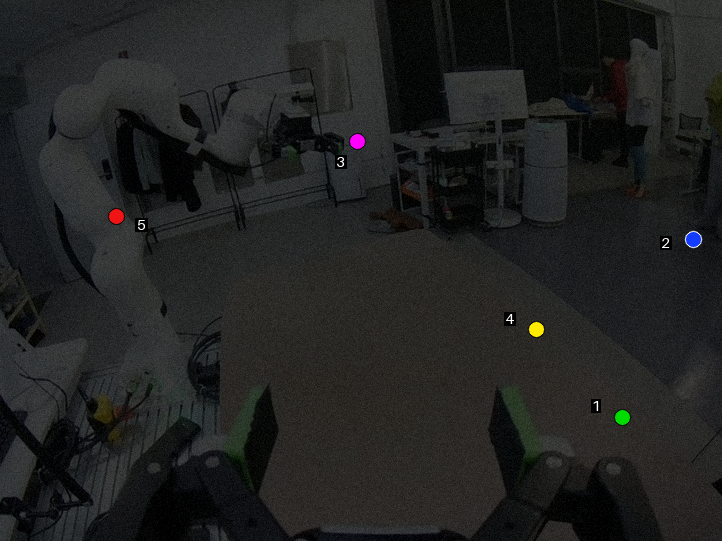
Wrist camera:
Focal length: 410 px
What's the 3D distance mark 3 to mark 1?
about 4129 mm

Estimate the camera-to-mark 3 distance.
about 4210 mm

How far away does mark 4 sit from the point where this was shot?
about 689 mm

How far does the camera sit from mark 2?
about 2583 mm

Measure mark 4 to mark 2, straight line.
about 3169 mm

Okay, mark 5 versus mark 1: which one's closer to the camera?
mark 1

